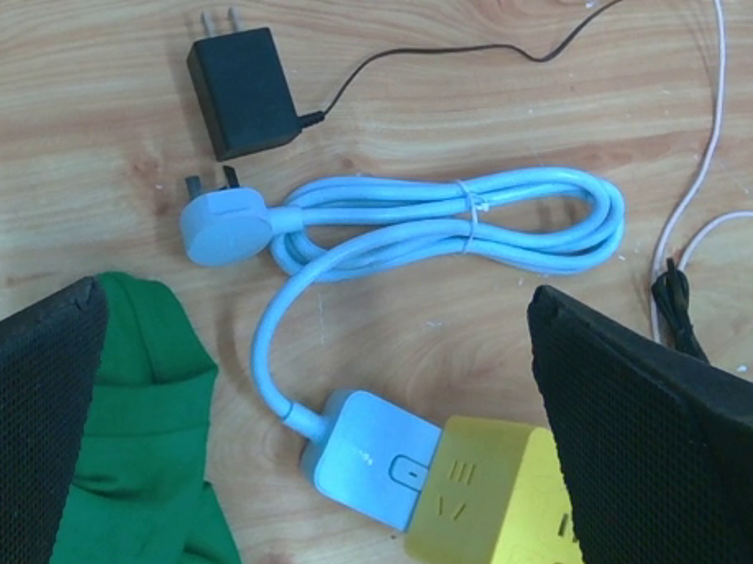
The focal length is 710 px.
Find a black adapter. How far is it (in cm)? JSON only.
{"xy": [243, 99], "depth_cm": 29.5}
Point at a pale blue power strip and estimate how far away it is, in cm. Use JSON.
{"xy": [365, 446], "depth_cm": 28.4}
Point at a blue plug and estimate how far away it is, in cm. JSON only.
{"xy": [223, 231], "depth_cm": 27.8}
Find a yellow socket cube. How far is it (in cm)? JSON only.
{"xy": [492, 525], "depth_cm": 23.8}
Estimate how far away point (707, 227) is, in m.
0.392
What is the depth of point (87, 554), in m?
0.233
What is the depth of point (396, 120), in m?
0.344
